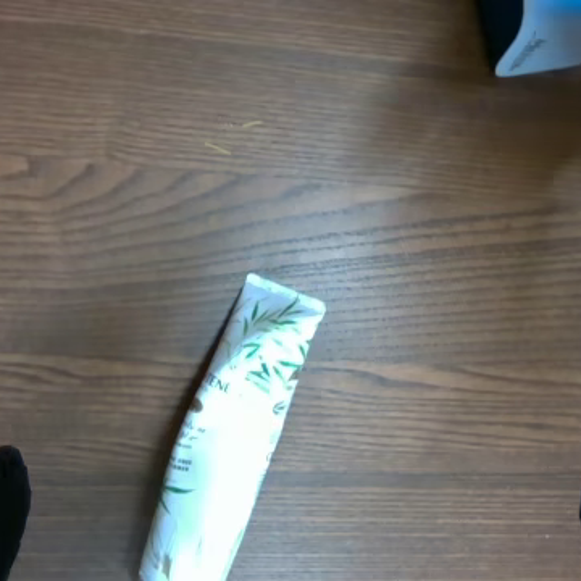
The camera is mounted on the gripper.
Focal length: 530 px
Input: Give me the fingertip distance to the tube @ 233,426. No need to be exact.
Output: 20 centimeters
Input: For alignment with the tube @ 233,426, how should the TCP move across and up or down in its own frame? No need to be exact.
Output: left: 4 centimeters, down: 12 centimeters
